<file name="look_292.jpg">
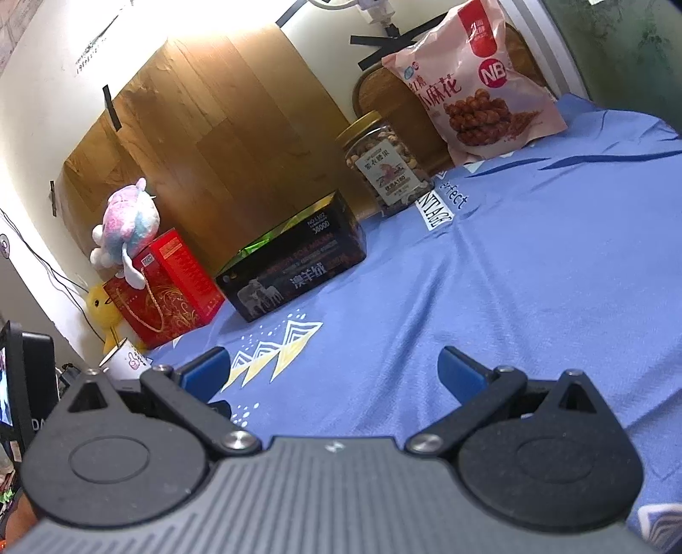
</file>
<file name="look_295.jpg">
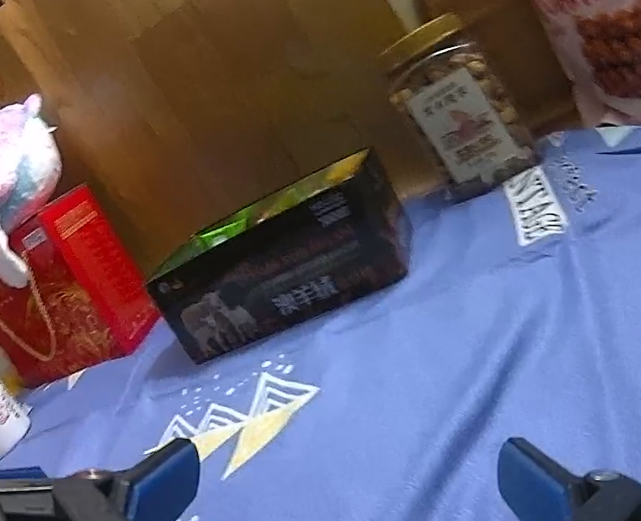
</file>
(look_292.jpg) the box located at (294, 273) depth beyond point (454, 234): 11.7cm.
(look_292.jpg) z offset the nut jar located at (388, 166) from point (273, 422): 21.9cm.
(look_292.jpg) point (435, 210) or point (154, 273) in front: Point (435, 210).
